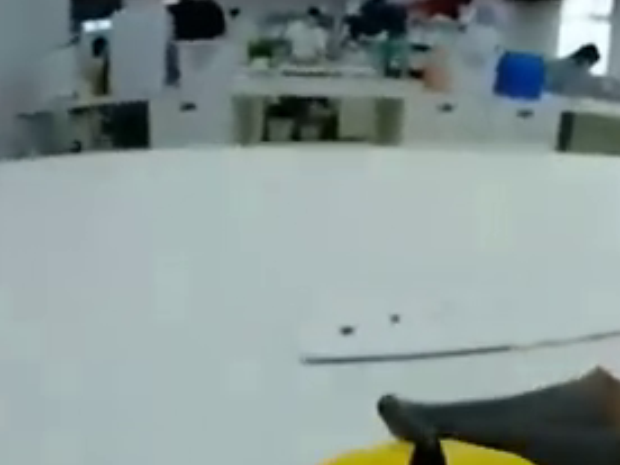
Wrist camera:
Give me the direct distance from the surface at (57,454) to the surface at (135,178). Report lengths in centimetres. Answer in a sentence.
The distance separating the surface at (57,454) and the surface at (135,178) is roughly 52.9 centimetres.
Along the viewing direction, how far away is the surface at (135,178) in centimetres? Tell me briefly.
The depth of the surface at (135,178) is 67.7 centimetres.
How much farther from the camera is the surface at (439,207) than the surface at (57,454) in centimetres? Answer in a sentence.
The camera's distance to the surface at (439,207) is greater than its distance to the surface at (57,454) by 32.4 centimetres.
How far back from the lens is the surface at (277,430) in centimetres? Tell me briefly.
The surface at (277,430) sits 22.0 centimetres from the camera.
